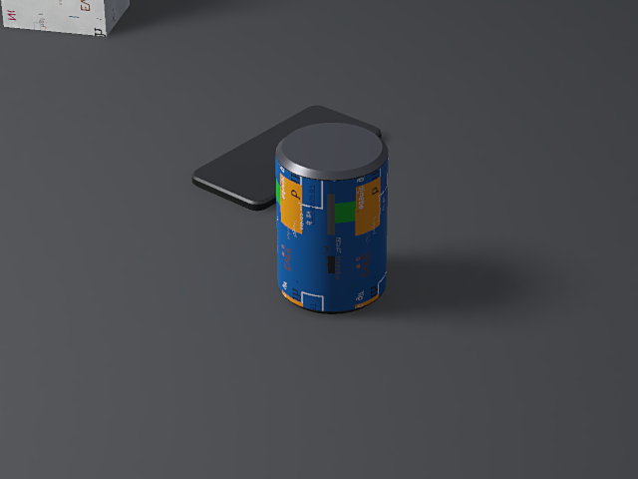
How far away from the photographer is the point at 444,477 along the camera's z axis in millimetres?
1090

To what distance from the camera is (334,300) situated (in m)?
1.23

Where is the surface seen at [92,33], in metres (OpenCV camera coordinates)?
(-0.197, -0.179, 1.604)

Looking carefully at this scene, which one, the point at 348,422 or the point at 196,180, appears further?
the point at 196,180

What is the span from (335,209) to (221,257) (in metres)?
0.14

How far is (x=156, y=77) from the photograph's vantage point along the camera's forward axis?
1.54 m

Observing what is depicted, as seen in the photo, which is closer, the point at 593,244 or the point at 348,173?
the point at 348,173

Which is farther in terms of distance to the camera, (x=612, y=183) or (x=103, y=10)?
(x=103, y=10)

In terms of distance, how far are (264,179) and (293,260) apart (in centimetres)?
16.6

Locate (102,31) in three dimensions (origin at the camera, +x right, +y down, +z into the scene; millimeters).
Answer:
(-188, -180, 1601)

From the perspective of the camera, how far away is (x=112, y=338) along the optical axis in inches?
47.79

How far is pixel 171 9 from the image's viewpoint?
165.1cm

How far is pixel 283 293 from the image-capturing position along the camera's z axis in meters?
1.25

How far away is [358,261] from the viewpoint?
1215 mm

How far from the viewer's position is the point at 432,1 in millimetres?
1663

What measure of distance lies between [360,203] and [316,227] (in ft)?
0.11

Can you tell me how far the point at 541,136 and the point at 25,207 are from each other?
1.329ft
